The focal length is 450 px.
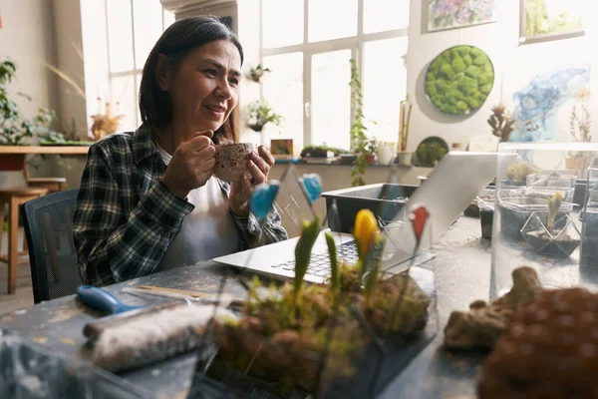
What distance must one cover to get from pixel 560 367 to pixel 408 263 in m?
0.29

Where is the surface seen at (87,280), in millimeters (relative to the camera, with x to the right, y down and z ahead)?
(-478, 183, 1012)

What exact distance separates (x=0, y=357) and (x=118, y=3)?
6.05 meters

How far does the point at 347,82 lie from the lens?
3.78 meters

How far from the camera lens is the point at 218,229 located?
124 centimetres

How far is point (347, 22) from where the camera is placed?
3752 mm

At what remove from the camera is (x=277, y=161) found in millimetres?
3816

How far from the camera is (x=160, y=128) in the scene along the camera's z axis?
1328 millimetres

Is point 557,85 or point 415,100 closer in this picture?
point 557,85

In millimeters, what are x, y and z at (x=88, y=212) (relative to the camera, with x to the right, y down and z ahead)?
(-500, 32, 1062)

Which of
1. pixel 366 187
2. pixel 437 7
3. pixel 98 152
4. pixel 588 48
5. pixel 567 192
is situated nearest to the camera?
pixel 567 192

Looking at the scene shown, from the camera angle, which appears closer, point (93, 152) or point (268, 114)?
point (93, 152)

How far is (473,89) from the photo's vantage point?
2889 mm

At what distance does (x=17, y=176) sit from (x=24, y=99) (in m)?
0.93

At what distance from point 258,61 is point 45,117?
2.90m

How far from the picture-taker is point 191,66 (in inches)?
48.1

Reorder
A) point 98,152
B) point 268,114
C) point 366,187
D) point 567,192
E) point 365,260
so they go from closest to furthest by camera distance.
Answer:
point 365,260 < point 567,192 < point 98,152 < point 366,187 < point 268,114

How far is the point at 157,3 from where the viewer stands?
5.15 m

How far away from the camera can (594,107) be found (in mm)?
2537

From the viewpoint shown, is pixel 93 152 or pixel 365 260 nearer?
pixel 365 260

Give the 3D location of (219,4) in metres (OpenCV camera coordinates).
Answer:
(-0.75, -1.84, 4.23)

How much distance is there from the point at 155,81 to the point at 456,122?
2.24 metres

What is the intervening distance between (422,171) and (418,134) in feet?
0.86
